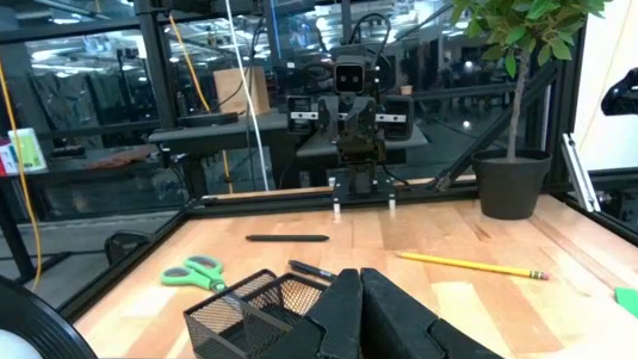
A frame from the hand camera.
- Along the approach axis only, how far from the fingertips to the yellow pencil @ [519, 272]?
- In the pointing direction, the distance still to close between the jaws and the yellow pencil @ [519, 272] is 32.3 centimeters.
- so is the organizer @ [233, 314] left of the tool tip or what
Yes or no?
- yes
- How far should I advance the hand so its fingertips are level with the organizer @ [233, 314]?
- The remaining forward travel before the fingers are even with the organizer @ [233, 314] is 24.3 centimeters.
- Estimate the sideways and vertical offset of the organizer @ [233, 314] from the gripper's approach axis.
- Aligning the claw with the organizer @ [233, 314] in the tool frame takes 10.4 centimeters to the left and 17.3 centimeters down.
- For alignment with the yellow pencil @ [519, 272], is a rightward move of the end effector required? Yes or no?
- yes
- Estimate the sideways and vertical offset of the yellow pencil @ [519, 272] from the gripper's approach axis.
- To line the gripper up with the yellow pencil @ [519, 272] in its own frame, it should move 22.8 centimeters to the right and 16.7 centimeters down.
